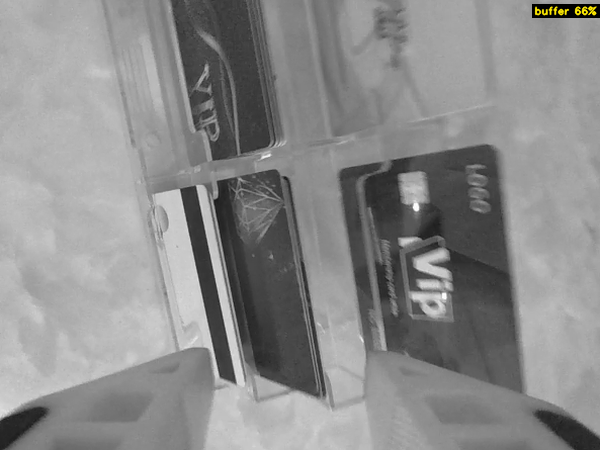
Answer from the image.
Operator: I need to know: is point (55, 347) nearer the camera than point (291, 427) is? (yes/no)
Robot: yes
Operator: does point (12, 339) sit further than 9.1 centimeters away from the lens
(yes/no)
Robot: yes
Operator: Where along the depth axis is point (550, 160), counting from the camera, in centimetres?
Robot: 28.1 centimeters
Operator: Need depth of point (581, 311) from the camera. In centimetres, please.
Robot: 29.9 centimeters
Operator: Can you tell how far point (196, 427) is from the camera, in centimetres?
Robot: 7.9 centimeters
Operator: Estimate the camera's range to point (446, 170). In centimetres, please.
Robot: 12.6 centimeters
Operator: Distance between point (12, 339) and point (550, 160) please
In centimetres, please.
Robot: 33.9 centimeters
